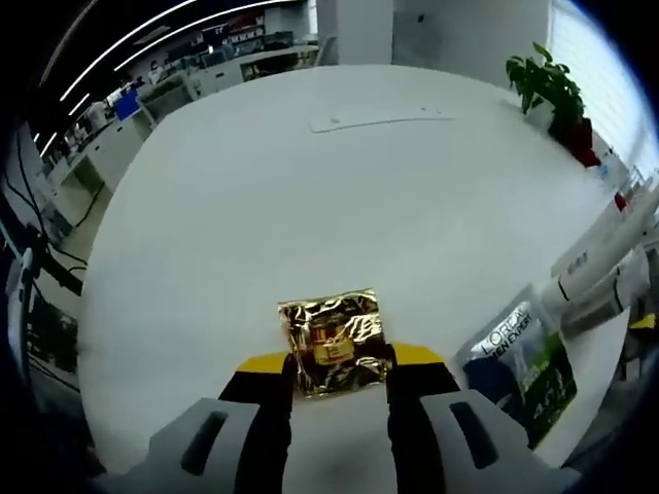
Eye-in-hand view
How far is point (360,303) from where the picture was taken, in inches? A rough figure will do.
5 inches

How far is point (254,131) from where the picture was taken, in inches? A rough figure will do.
12 inches

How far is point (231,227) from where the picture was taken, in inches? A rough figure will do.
8 inches

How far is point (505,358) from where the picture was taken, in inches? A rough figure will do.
5 inches

